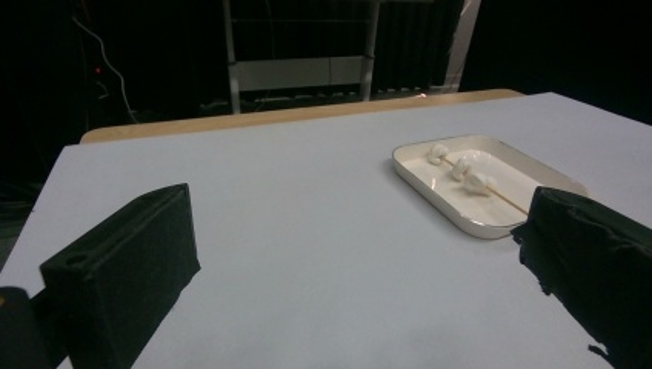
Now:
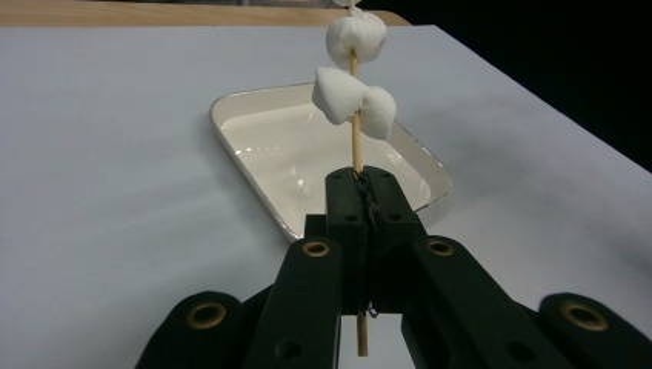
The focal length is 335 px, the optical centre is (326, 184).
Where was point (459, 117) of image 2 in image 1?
[591, 157]
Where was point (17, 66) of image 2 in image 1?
[277, 142]
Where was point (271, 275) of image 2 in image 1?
[453, 248]
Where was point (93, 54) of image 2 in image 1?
[310, 133]
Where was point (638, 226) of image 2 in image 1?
out of view
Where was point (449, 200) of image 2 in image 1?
hidden
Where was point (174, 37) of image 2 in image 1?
[352, 121]
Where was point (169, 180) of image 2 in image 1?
[373, 196]
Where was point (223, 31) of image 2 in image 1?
[382, 114]
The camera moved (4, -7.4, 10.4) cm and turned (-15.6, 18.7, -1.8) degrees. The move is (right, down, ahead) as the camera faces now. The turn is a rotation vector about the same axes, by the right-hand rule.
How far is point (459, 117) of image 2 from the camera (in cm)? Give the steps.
Match in image 1: (591, 157)
Lens distortion: small
With the camera's turn undone = (591, 157) rotated by (15.6, -18.7, 1.8) degrees = (456, 79)
Disparity in y = 79 - 117 = -38 px
Pixels from centre = 79 - 184 = -105 px
Depth = (focal length × move down - pixels from centre × move ahead) / disparity = (335 × (-7.4) - (-105) × 10.4) / (-38) = (-2479 - (-1092)) / (-38) = -1387 / (-38) = 36.5 cm
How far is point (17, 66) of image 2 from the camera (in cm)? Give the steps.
Match in image 1: (277, 142)
Lens distortion: small
With the camera's turn undone = (277, 142) rotated by (15.6, -18.7, 1.8) degrees = (148, 28)
Disparity in x = 148 - 17 = 131 px
Pixels from centre = 148 - 326 = -178 px
Depth = (focal length × move right - pixels from centre × move ahead) / disparity = (335 × 4 - (-178) × 10.4) / 131 = (1340 - (-1851.2)) / 131 = 3191.2 / 131 = 24.4 cm
